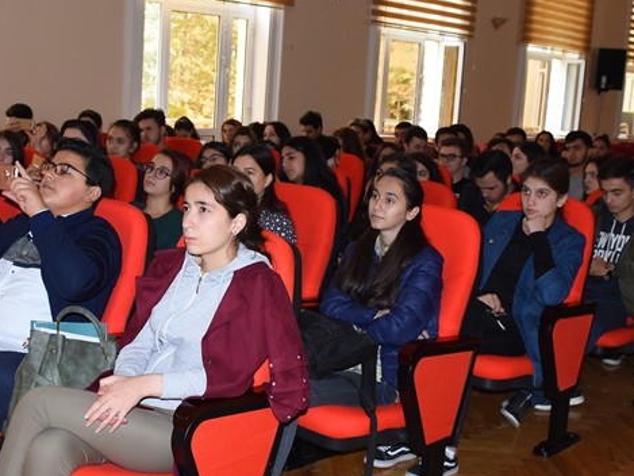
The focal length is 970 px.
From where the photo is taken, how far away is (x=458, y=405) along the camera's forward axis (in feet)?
10.3

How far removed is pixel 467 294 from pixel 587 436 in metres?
1.31

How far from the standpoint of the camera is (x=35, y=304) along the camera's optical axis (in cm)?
276

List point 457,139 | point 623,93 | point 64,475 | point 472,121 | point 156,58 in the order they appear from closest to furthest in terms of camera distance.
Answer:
point 64,475, point 457,139, point 156,58, point 472,121, point 623,93

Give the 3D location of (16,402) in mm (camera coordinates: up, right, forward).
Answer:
(-419, -765, 2434)

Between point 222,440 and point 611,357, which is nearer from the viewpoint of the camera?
point 222,440

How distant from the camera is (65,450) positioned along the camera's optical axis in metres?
2.23

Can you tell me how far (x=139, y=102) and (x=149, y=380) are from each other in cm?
611

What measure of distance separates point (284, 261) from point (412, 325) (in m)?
0.49

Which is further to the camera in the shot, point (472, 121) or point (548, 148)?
point (472, 121)

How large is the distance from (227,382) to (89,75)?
580cm

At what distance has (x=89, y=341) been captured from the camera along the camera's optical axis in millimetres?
2456

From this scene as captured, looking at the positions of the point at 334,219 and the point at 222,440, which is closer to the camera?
the point at 222,440

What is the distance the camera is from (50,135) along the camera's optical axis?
6239 mm

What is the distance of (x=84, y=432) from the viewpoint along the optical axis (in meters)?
2.27

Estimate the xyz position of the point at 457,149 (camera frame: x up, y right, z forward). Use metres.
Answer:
(0.55, 0.87, 6.14)

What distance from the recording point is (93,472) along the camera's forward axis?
7.47 ft

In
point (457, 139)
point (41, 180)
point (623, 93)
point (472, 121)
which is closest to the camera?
point (41, 180)

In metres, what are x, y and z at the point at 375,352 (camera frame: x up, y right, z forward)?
(-0.35, 0.17, 2.96)

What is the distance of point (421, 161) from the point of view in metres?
5.17

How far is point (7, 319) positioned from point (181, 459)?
86cm

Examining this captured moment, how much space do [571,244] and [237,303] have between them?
5.85ft

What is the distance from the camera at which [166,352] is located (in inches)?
98.1
